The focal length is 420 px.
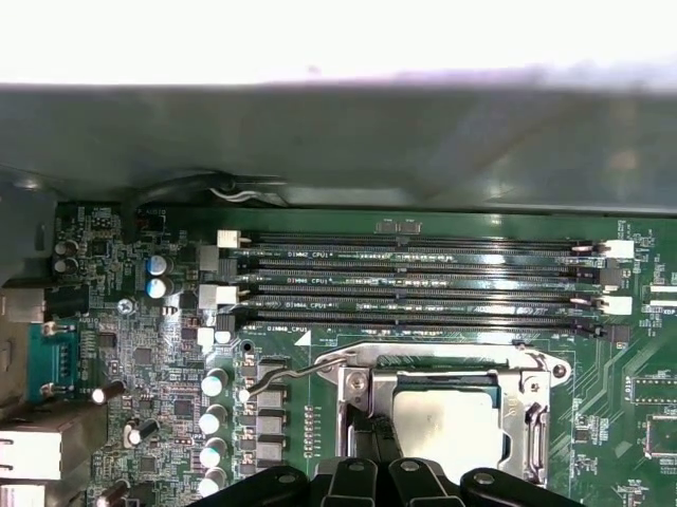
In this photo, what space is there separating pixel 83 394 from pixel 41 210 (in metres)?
0.083

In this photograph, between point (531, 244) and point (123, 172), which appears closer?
point (123, 172)

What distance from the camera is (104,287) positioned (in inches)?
6.71

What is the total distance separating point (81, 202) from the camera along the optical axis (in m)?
0.167

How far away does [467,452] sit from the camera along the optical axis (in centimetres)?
16.2

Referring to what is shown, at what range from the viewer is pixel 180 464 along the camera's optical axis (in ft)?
0.561

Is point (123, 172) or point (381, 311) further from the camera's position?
point (381, 311)

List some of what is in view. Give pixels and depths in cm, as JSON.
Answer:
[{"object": "silvery square-framed cpu cover", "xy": [527, 429], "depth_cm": 16.3}]

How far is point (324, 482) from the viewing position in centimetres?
9.8

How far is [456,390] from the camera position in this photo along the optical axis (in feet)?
0.526

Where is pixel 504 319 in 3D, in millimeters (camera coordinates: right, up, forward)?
(66, -24, 166)

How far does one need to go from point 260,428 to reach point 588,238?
0.493 ft

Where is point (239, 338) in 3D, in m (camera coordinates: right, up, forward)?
(-0.040, -0.032, 0.170)

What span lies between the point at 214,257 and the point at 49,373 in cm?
8.0

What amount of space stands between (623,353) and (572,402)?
0.029m

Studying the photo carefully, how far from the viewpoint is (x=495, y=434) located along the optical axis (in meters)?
0.162

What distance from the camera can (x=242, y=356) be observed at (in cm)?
17.0
